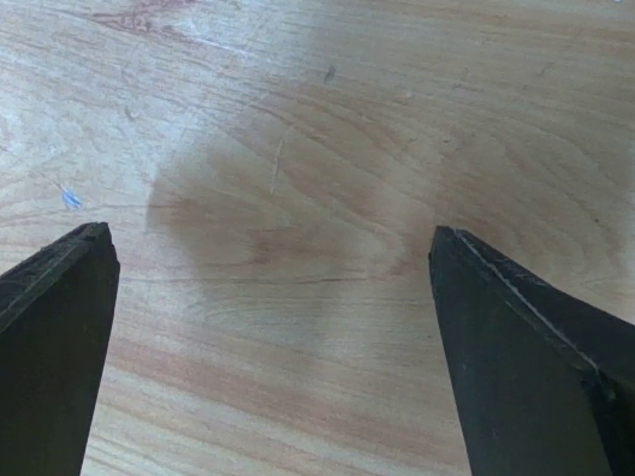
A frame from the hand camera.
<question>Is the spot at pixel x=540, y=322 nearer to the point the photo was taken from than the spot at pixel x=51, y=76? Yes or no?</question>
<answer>Yes</answer>
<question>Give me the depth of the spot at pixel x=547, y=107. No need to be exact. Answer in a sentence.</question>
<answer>The range from the camera to the spot at pixel x=547, y=107 is 14 cm.</answer>
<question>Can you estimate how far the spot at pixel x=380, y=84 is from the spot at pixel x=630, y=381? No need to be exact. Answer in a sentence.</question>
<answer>Between the spot at pixel x=630, y=381 and the spot at pixel x=380, y=84, the distance is 8 cm.</answer>
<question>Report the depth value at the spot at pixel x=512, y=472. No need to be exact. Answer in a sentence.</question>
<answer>Measured from the camera, the spot at pixel x=512, y=472 is 11 cm away.</answer>
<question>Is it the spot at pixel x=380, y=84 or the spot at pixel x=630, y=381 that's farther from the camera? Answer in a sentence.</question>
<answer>In this photo, of the spot at pixel x=380, y=84 and the spot at pixel x=630, y=381, the more distant one is the spot at pixel x=380, y=84.</answer>
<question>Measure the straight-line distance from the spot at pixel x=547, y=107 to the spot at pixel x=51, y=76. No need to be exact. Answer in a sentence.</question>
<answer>Measured point to point, the spot at pixel x=547, y=107 and the spot at pixel x=51, y=76 are 10 cm apart.</answer>
